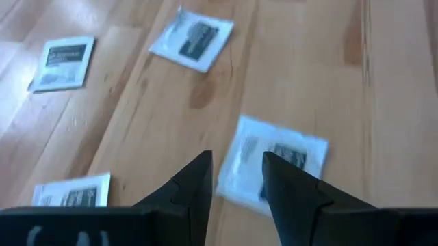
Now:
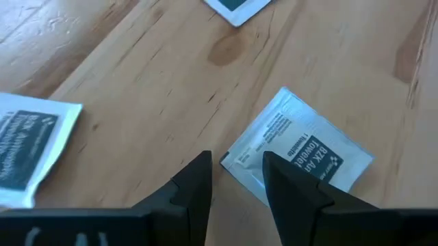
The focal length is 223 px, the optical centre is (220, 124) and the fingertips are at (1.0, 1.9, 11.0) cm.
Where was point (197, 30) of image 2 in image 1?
[176, 86]
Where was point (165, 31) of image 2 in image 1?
[153, 96]
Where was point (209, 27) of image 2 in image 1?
[184, 80]
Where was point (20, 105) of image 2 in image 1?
[70, 188]
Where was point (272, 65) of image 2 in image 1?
[241, 93]
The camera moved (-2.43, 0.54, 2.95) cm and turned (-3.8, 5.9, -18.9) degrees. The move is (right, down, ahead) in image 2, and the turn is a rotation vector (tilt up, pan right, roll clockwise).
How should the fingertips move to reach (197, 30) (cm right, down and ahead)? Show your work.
Same point in image 1: (176, 86)
Lens distortion: small
Corrected for the turn = (176, 86) rotated by (3.8, -5.9, 18.9) degrees = (169, 53)
Disparity in x = 169 - 197 = -28 px
Pixels from centre = 169 - 220 = -51 px
Depth = (focal length × move right - pixels from centre × move ahead) / disparity = (223 × (-2.43) - (-51) × 2.95) / (-28) = (-541.89 - (-150.45)) / (-28) = -391.44 / (-28) = 14.0 cm
Right of the camera = (x - centre x) × depth / focal length = (197 - 220) × 14.0 / 223 = -1.4 cm
Down from the camera = (y - centre y) × depth / focal length = (30 - 124) × 14.0 / 223 = -5.9 cm
From the fingertips = (right, down, depth) - fingertips = (-1.4, -5.9, 14.0) - (1.0, 1.9, 11.0) = (-2.4, -7.8, 3.0) cm
Between the fingers? no
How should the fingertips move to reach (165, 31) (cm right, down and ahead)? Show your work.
Same point in image 1: (153, 96)
Lens distortion: small
Corrected for the turn = (153, 96) rotated by (3.8, -5.9, 18.9) degrees = (142, 55)
Disparity in y = 55 - 31 = 24 px
Pixels from centre = 55 - 124 = -69 px
Depth = (focal length × move down - pixels from centre × move ahead) / disparity = (223 × 0.54 - (-69) × 2.95) / 24 = (120.42 - (-203.55)) / 24 = 323.97 / 24 = 13.5 cm
Right of the camera = (x - centre x) × depth / focal length = (165 - 220) × 13.5 / 223 = -3.3 cm
Down from the camera = (y - centre y) × depth / focal length = (31 - 124) × 13.5 / 223 = -5.6 cm
From the fingertips = (right, down, depth) - fingertips = (-3.3, -5.6, 13.5) - (1.0, 1.9, 11.0) = (-4.3, -7.5, 2.5) cm
Between the fingers? no
